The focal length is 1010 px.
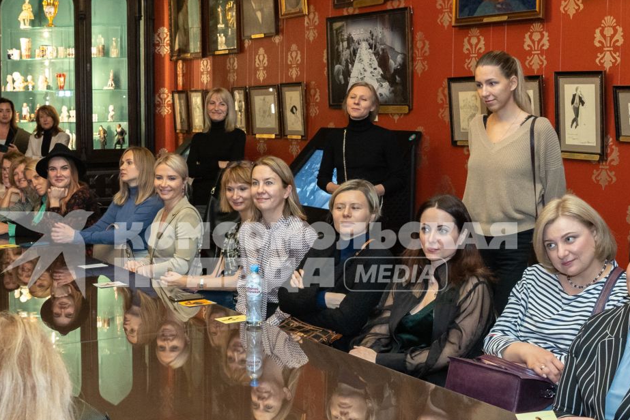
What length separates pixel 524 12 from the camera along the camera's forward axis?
5776 mm

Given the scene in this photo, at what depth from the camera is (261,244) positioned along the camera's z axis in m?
4.92

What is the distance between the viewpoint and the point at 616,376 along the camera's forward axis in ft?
9.60

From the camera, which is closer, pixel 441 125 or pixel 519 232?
pixel 519 232

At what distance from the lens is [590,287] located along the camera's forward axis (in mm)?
3610

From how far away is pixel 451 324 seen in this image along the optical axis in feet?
12.2

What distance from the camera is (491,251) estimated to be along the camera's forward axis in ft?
16.1

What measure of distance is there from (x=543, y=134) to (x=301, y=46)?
3.39 m

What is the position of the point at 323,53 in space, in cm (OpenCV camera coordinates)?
(6, -118, 768)

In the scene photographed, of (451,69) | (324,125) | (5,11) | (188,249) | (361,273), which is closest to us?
(361,273)

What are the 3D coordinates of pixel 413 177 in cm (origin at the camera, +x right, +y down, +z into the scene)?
(63, -21, 656)

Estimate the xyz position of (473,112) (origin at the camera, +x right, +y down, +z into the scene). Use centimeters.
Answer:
(95, -58, 621)

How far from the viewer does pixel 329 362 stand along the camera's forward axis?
3.21m

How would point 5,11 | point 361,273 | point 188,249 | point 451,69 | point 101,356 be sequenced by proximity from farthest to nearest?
1. point 5,11
2. point 451,69
3. point 188,249
4. point 361,273
5. point 101,356

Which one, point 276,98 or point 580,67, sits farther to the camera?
point 276,98

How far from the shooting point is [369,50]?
7084mm

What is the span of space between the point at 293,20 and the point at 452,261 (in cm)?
445

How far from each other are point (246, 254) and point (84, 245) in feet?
4.75

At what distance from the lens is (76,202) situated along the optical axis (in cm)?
623

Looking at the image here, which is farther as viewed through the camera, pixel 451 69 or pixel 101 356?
pixel 451 69

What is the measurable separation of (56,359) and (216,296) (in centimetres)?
317

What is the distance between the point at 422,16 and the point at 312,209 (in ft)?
4.69

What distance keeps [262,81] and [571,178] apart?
3.50m
